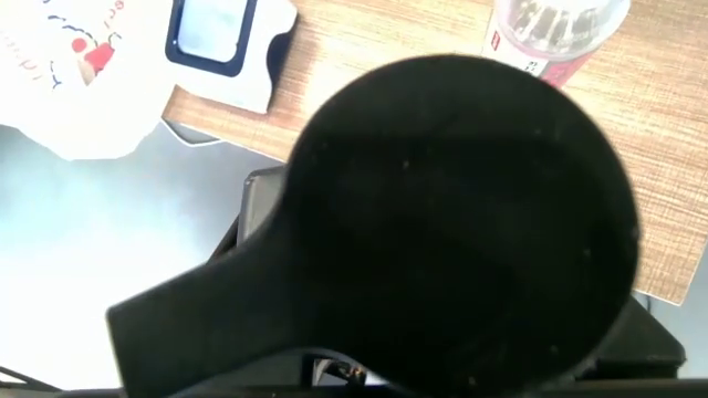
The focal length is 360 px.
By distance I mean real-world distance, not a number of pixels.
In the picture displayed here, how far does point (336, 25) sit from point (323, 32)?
0.015m

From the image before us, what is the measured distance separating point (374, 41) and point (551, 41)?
259 mm

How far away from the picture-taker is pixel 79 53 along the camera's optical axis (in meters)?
0.412

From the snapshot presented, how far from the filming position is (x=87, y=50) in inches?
16.19

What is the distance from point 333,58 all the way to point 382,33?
5.2 centimetres

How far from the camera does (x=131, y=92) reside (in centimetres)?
37.6

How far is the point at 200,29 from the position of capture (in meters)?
0.326

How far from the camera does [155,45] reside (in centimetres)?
38.0

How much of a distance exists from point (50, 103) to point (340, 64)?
1.066 ft

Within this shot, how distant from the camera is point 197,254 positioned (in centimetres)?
113.8

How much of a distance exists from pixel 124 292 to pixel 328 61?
120.4 cm

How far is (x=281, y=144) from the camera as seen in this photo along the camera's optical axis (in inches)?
14.34

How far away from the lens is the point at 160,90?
381 mm

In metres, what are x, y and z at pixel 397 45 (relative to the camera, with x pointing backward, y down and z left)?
(-0.343, -0.145, -0.044)

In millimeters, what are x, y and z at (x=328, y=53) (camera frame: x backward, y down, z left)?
(-357, -143, 23)

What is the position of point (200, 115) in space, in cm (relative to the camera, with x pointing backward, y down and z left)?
(-38.4, -8.7, 16.1)

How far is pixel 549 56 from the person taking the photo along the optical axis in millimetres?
115
